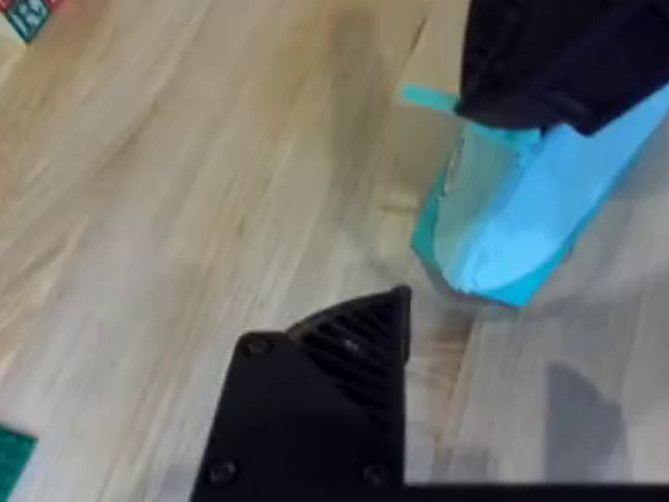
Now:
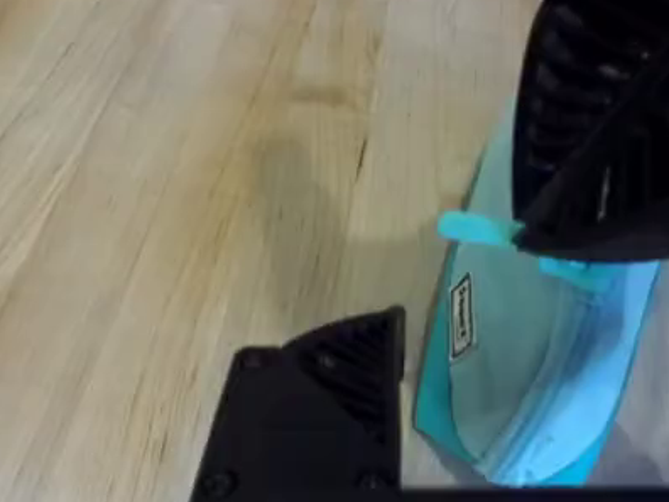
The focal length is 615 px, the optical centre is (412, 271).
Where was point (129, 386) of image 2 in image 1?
[224, 181]
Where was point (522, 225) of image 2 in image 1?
[466, 88]
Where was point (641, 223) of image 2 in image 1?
[504, 86]
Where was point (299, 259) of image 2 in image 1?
[354, 110]
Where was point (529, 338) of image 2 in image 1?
[489, 180]
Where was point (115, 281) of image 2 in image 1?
[222, 108]
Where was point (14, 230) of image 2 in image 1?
[157, 62]
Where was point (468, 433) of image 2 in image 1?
[444, 245]
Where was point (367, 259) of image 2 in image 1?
[405, 117]
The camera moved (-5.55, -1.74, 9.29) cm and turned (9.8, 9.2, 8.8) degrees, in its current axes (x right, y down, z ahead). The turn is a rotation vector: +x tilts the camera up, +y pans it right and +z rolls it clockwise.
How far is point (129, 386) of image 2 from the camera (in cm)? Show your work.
Same point in image 1: (224, 181)
Lens distortion: small
Corrected for the turn = (224, 181) rotated by (-9.8, -9.2, -8.8) degrees = (107, 324)
Parallax in y = 324 - 386 = -62 px
Pixels from centre = 324 - 271 = 53 px
Depth = (focal length × move down - pixels from centre × move ahead) / parallax = (615 × (-1.74) - 53 × 9.29) / (-62) = (-1070.1 - 492.37) / (-62) = -1562.47 / (-62) = 25.2 cm
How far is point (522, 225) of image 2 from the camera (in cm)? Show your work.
Same point in image 1: (466, 88)
Lens distortion: small
Corrected for the turn = (466, 88) rotated by (-9.8, -9.2, -8.8) degrees = (347, 199)
Parallax in x = 347 - 522 = -175 px
Pixels from centre = 347 - 412 = -65 px
Depth = (focal length × move right - pixels from centre × move ahead) / parallax = (615 × (-5.55) - (-65) × 9.29) / (-175) = (-3413.25 - (-603.85)) / (-175) = -2809.4 / (-175) = 16.1 cm
